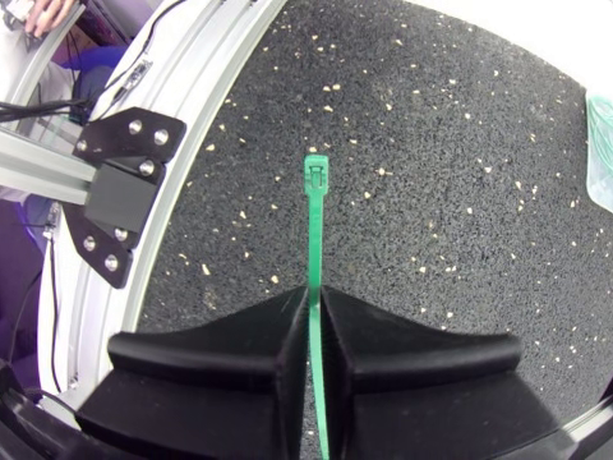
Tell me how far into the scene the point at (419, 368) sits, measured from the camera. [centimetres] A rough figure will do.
In camera coordinates, the point at (419, 368) has a depth of 4 cm.
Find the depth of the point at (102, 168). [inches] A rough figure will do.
The depth of the point at (102, 168) is 7 in.
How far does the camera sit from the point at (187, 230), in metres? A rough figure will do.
The camera is separated from the point at (187, 230) by 0.24 m.
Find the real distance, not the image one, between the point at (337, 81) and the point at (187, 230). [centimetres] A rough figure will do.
As the crow flies, the point at (337, 81) to the point at (187, 230) is 18 cm.
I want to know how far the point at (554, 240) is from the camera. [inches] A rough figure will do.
The point at (554, 240) is at a depth of 7 in.
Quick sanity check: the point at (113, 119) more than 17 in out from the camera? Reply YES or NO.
NO
